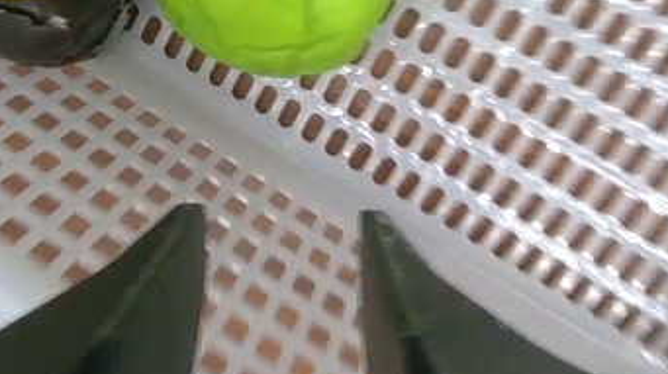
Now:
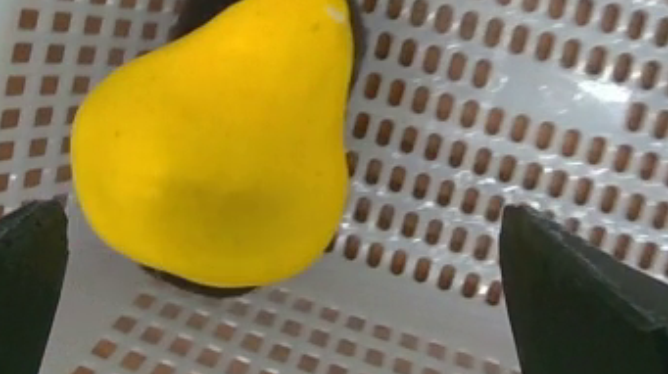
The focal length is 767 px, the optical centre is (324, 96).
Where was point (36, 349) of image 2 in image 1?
on the gripper
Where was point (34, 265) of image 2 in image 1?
on the gripper
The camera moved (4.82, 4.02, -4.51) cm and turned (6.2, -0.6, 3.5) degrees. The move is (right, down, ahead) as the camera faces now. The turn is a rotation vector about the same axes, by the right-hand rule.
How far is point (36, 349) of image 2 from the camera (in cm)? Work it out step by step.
In image 1: it moves with the camera, so can't triangulate
Depth by eye: about 13.3 cm
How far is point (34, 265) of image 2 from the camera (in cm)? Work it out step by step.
In image 1: it moves with the camera, so can't triangulate
Depth by eye: about 13.1 cm
